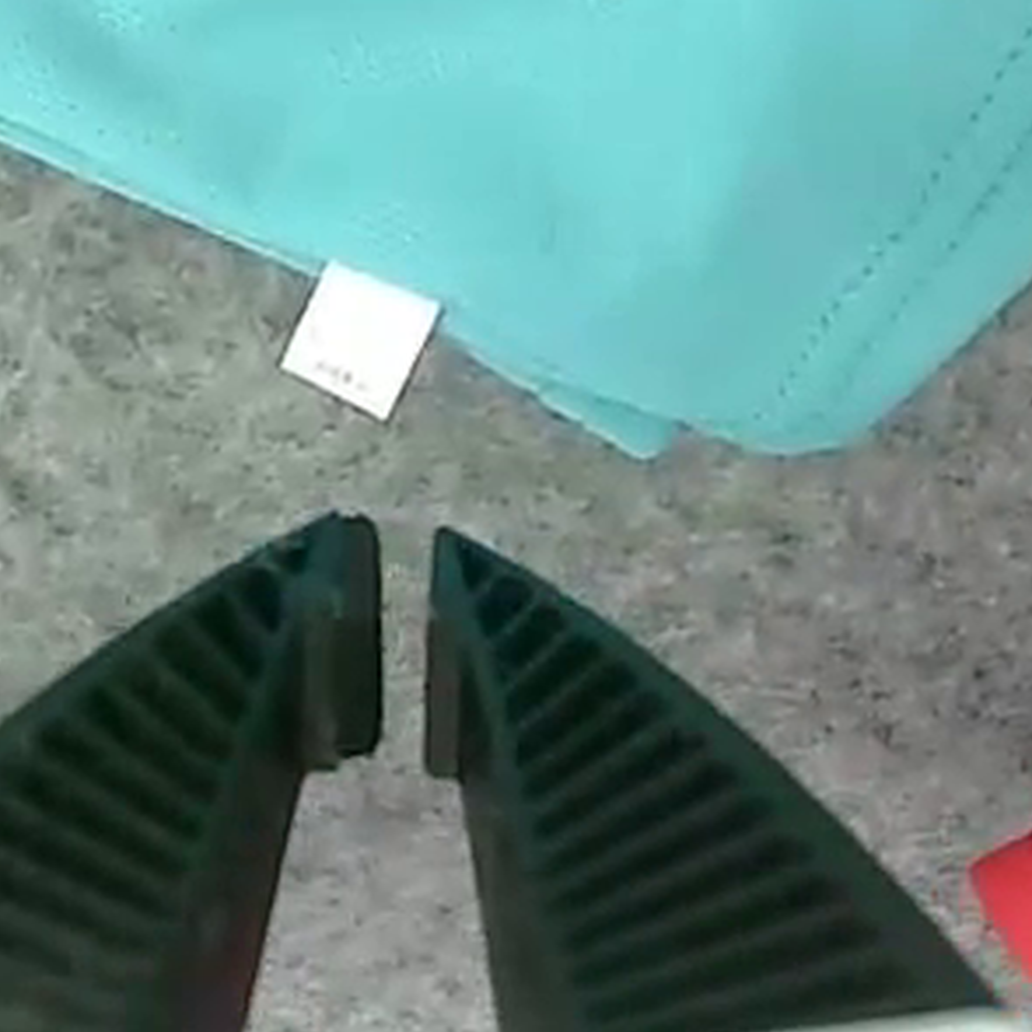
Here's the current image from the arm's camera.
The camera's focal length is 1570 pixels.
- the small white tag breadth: 16 mm
